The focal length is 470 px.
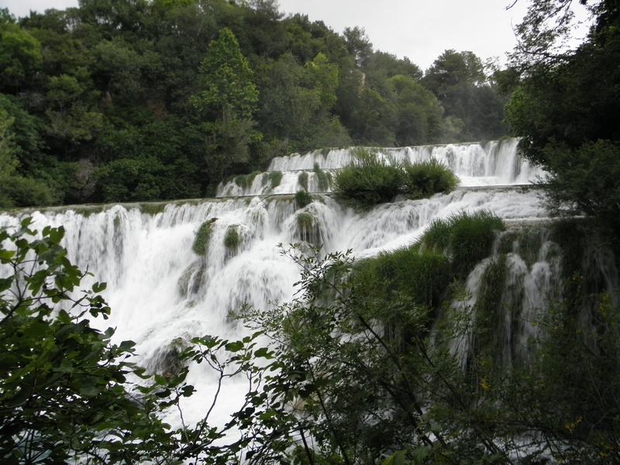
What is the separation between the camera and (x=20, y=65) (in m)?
20.0

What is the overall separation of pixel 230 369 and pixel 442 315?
168 inches

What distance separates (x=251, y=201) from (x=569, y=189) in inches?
331

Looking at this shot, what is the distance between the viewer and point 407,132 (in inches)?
1473

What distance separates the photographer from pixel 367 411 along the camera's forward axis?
2650mm

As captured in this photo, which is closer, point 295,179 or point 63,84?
point 295,179

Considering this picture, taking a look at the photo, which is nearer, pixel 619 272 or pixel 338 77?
pixel 619 272

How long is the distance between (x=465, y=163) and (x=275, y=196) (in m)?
9.48

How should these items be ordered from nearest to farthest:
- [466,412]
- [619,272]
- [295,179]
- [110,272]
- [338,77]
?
[466,412]
[619,272]
[110,272]
[295,179]
[338,77]

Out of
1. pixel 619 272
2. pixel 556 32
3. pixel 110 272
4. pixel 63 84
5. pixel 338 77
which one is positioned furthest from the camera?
pixel 338 77

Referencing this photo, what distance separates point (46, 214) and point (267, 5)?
21.5m

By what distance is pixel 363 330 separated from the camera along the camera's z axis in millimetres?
2844

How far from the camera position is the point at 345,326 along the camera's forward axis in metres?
2.76

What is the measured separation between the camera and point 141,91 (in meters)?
24.4

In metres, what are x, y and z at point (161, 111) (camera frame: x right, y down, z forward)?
(-8.08, -6.60, 25.73)

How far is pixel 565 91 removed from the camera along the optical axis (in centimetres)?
744

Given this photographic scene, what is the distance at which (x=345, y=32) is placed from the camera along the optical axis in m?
44.8

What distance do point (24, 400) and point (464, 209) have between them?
9487mm

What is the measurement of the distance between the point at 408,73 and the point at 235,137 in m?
32.8

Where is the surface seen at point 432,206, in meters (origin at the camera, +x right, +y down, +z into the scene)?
(2.80, -0.59, 10.77)

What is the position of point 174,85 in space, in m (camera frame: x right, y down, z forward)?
(-7.17, -7.78, 25.06)

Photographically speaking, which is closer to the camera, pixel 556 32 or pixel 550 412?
pixel 550 412

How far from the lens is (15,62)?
65.1 ft
